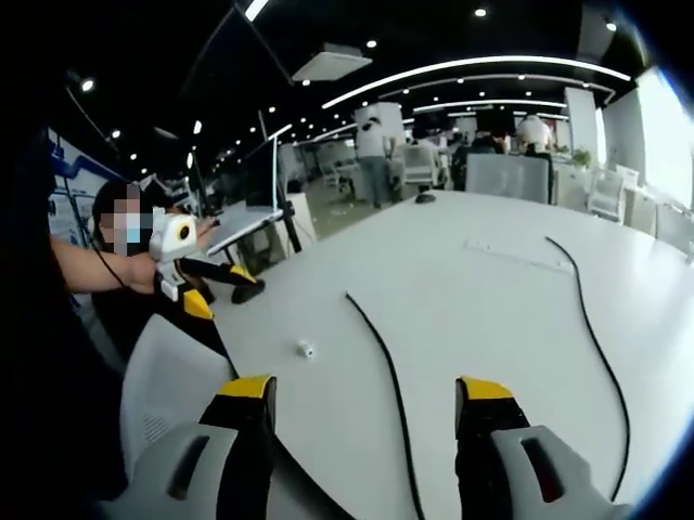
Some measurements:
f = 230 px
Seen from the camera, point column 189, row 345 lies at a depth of 300 mm.
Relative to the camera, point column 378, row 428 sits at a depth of 219 mm.
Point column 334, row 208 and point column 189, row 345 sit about 4099 mm from each other.
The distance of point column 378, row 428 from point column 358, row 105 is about 5712 mm.
